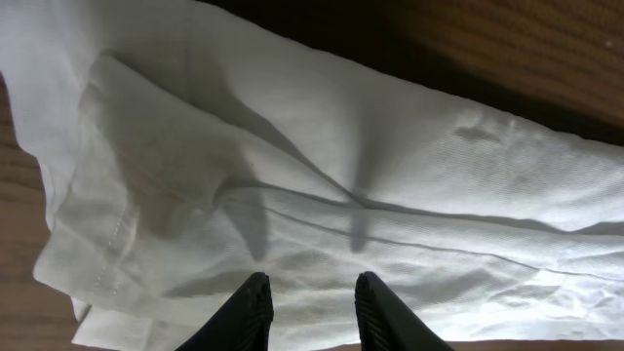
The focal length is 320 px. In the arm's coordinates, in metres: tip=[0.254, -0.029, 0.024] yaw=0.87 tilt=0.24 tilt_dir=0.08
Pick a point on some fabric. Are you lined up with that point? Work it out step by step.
Fabric: at (244, 157)
Going straight down, the gripper lands at: (306, 260)
Offset right in the image: about -0.015 m
Offset up in the image: about 0.038 m
Image right, in the arm's axes = (cos(yaw), sin(yaw)) = (cos(0.87), sin(0.87)) = (0.645, 0.764)
Image up, in the arm's axes = (-sin(yaw), cos(yaw)) = (-0.764, 0.645)
Move = offset right * image right + offset up * image up = -0.015 * (0.645, 0.764) + 0.038 * (-0.764, 0.645) = (-0.039, 0.013) m
Target = tip + move = (0.254, -0.029) + (-0.039, 0.013) = (0.215, -0.016) m
Distance to move = sqrt((-0.039)^2 + 0.013^2) = 0.041 m
Lined up (within 0.02 m)? 0.041 >= 0.02, so no
